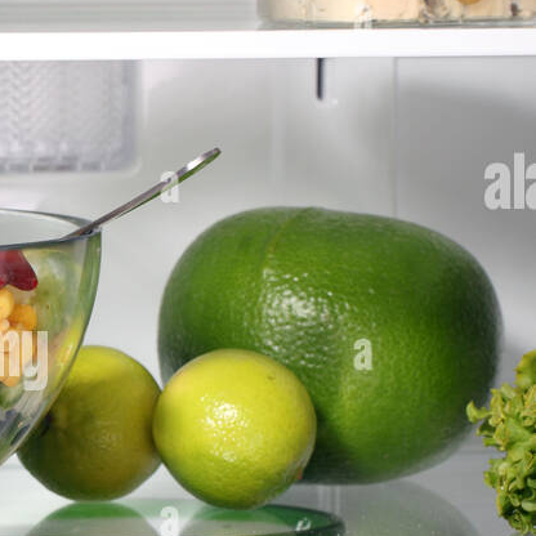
What's the camera depth reading for the metal serving spoon in meters? Number only. -> 1.22
